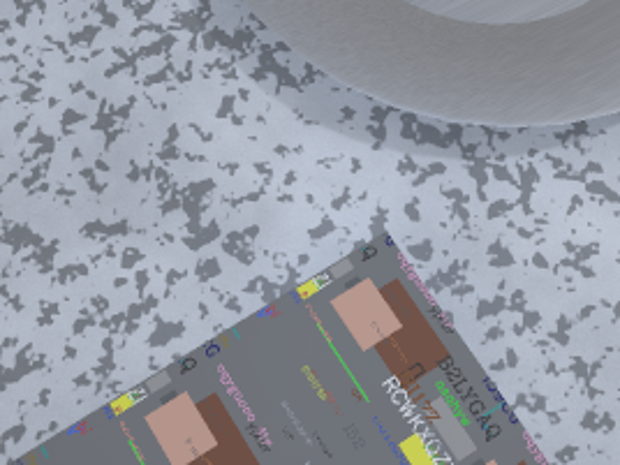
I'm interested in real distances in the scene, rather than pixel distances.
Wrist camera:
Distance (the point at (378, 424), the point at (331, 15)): 0.165 m.
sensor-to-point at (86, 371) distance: 0.263 m.
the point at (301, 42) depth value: 0.290 m.
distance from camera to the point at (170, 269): 0.276 m.
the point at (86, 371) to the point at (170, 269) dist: 0.049 m.
